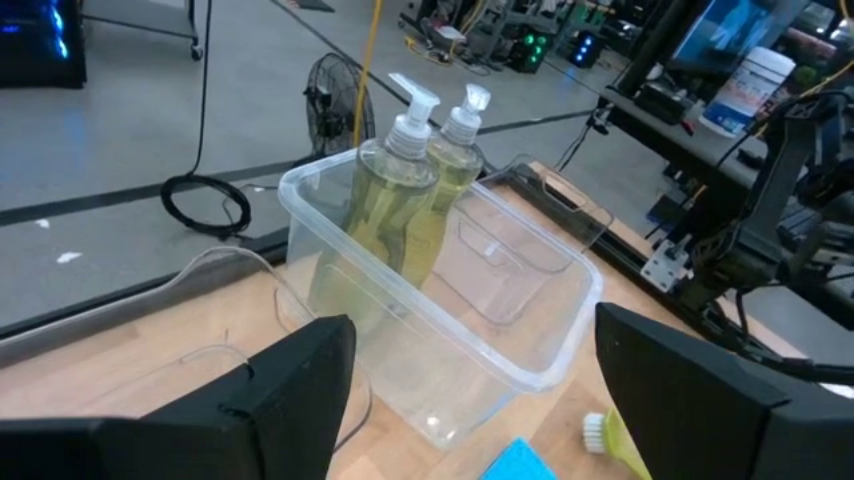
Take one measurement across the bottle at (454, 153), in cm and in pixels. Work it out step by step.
Actual size: about 15.1 cm
Endpoints: (404, 259), (486, 89)
Size in the image = sqrt((486 - 404)^2 + (259 - 89)^2) = 189 px
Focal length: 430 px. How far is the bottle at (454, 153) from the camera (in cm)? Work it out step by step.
Distance from the camera = focal length * actual size / size in the image = 430 * 15.1 / 189 = 34.4 cm
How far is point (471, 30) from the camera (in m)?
4.86
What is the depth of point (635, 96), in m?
1.09
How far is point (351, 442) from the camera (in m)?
0.35
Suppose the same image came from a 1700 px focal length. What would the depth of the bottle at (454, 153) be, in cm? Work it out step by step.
Distance from the camera = focal length * actual size / size in the image = 1700 * 15.1 / 189 = 135.8 cm
